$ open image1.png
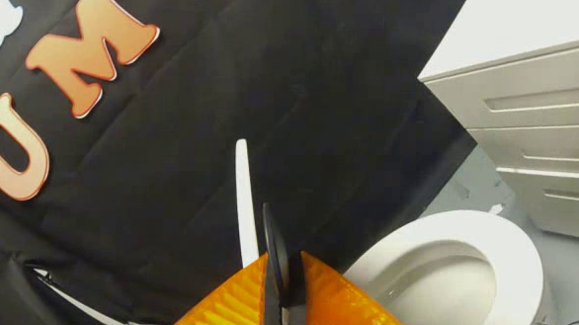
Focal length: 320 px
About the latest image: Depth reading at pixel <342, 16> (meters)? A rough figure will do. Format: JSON {"value_m": 0.99}
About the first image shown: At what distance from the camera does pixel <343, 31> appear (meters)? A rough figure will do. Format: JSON {"value_m": 1.00}
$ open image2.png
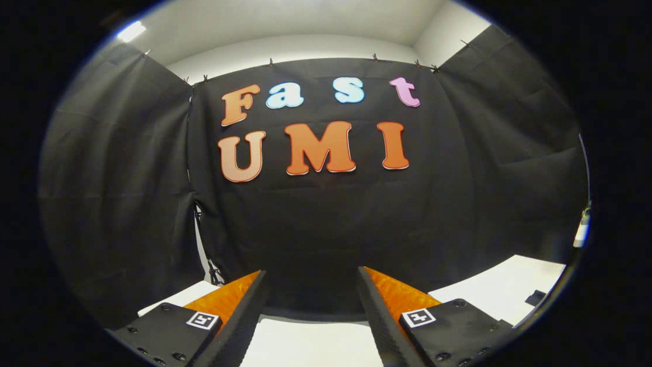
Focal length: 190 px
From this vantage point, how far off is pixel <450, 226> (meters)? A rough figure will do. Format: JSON {"value_m": 1.01}
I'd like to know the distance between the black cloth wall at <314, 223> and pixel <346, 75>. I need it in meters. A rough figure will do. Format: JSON {"value_m": 1.14}
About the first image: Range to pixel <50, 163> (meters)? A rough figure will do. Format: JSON {"value_m": 0.84}
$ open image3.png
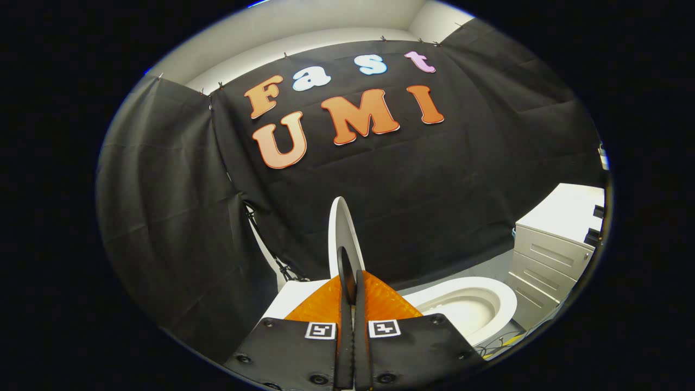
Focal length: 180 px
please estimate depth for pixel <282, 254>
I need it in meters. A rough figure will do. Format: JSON {"value_m": 1.14}
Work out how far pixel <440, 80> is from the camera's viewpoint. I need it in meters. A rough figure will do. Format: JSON {"value_m": 0.82}
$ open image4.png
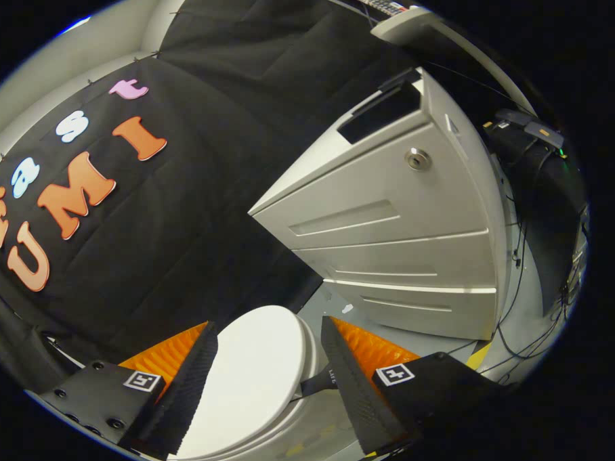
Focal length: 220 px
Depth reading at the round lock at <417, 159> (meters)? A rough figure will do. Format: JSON {"value_m": 0.16}
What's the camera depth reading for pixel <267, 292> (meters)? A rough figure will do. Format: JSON {"value_m": 1.14}
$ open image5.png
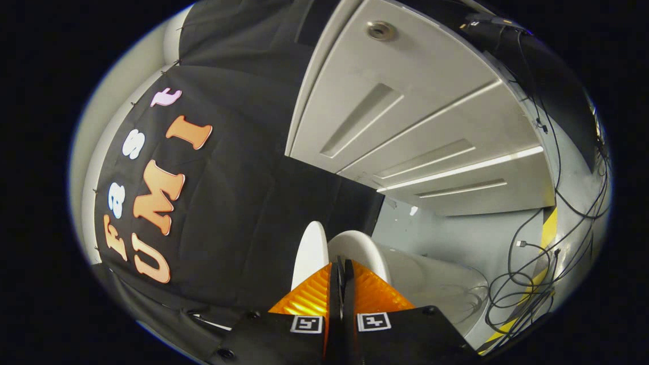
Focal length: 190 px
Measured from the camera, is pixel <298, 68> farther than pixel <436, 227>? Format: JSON {"value": true}
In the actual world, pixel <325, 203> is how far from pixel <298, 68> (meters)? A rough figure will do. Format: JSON {"value_m": 1.05}
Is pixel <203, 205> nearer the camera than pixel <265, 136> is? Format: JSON {"value": true}
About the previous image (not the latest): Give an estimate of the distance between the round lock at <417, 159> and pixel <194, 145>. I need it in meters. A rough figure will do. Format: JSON {"value_m": 1.05}
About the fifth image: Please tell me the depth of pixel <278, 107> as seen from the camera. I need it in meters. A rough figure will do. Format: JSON {"value_m": 1.01}
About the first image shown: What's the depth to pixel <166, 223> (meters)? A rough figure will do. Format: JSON {"value_m": 0.97}
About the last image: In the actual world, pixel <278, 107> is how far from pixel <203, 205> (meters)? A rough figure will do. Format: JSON {"value_m": 0.76}
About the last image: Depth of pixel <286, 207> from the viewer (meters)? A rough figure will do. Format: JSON {"value_m": 0.99}
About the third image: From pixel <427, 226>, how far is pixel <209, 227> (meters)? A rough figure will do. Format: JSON {"value_m": 1.28}
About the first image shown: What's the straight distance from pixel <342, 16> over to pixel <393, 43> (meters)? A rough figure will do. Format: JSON {"value_m": 0.22}
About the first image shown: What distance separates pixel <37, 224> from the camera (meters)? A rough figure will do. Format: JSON {"value_m": 0.86}
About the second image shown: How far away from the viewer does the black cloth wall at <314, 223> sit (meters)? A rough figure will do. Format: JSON {"value_m": 1.05}
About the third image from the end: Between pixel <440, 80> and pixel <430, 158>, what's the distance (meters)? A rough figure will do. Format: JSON {"value_m": 0.69}
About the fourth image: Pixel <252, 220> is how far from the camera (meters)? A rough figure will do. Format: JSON {"value_m": 1.07}
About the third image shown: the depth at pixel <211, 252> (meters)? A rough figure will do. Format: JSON {"value_m": 0.68}
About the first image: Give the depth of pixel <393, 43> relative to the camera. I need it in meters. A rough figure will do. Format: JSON {"value_m": 1.05}
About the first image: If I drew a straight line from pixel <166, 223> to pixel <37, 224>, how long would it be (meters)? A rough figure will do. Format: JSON {"value_m": 0.50}
